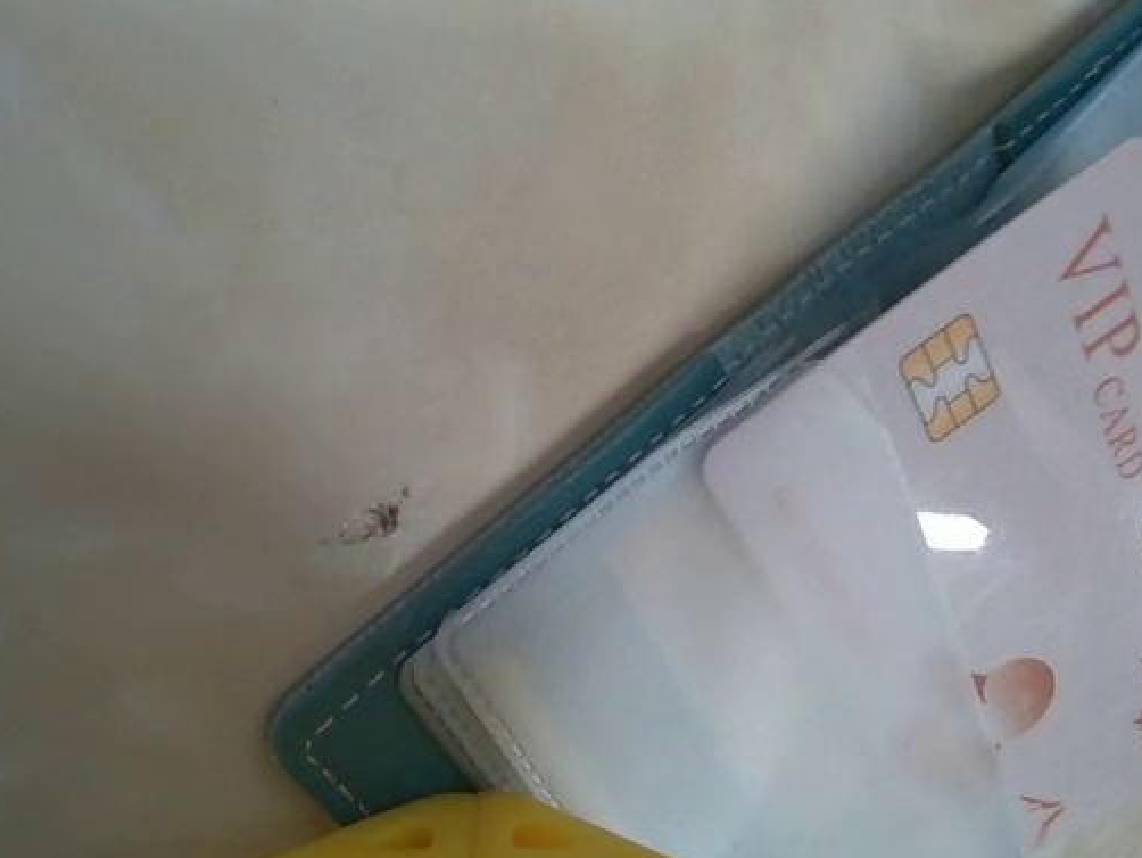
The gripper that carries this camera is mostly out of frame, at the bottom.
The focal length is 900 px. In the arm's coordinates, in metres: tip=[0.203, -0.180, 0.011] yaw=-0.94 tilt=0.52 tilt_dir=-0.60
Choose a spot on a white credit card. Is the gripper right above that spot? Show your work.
White credit card: at (1081, 388)
Going straight down, the gripper lands at: (460, 823)
Offset right in the picture ≈ 0.067 m
Offset up in the picture ≈ 0.045 m
Picture right, in the arm's axes = (cos(yaw), sin(yaw)) = (cos(-0.94), sin(-0.94)) = (0.590, -0.808)
Picture up, in the arm's axes = (-sin(yaw), cos(yaw)) = (0.808, 0.590)
Move = offset right × picture right + offset up × picture up = 0.067 × (0.590, -0.808) + 0.045 × (0.808, 0.590) = (0.076, -0.028) m
Goal = tip + move = (0.203, -0.180) + (0.076, -0.028) = (0.279, -0.208) m
Length of the move = √(0.076² + (-0.028)²) = 0.081 m
Lined up (within 0.02 m)? 0.081 ≥ 0.02, so no
